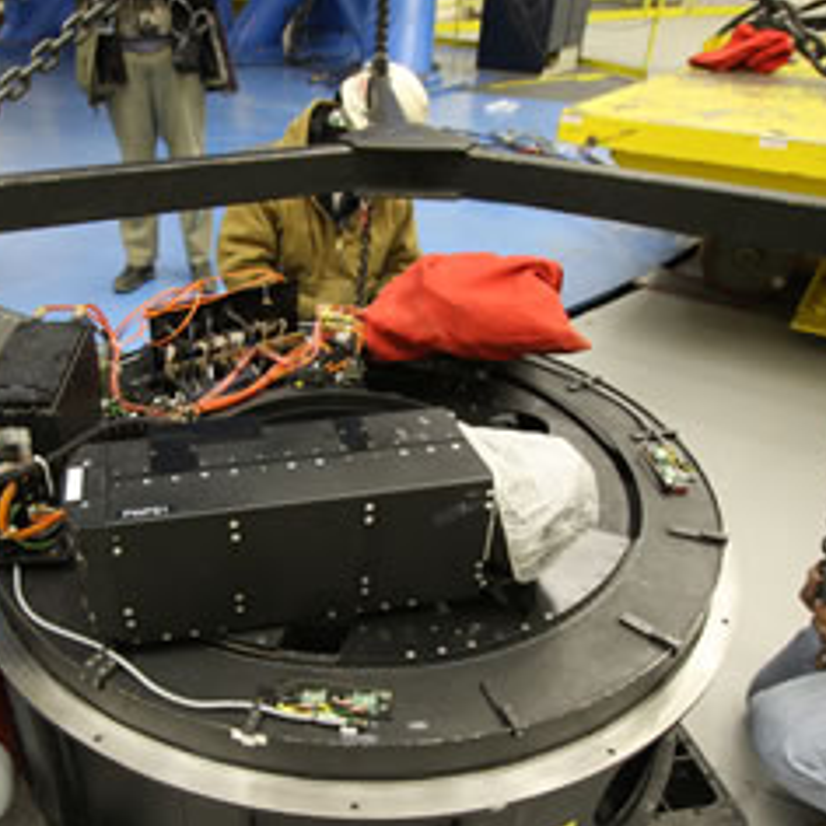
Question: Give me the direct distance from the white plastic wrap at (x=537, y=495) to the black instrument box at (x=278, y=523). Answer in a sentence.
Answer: The white plastic wrap at (x=537, y=495) and the black instrument box at (x=278, y=523) are 0.343 m apart.

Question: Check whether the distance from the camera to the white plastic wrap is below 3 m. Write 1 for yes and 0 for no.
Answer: 1

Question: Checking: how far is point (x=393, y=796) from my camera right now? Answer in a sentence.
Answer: In camera coordinates, point (x=393, y=796) has a depth of 1.174 m.

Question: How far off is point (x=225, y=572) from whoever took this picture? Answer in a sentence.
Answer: The z-distance from the camera to point (x=225, y=572) is 1.178 m.

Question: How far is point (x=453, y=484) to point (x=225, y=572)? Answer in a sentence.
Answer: Point (x=225, y=572) lies at a distance from point (x=453, y=484) of about 0.294 m.

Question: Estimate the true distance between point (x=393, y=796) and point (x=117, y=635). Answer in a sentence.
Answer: Measured in 3D, the distance from point (x=393, y=796) to point (x=117, y=635) is 0.397 m.

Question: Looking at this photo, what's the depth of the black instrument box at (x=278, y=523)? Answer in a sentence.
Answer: The range from the camera to the black instrument box at (x=278, y=523) is 1.143 m.

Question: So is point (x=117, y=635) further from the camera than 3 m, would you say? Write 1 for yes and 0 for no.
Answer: 0

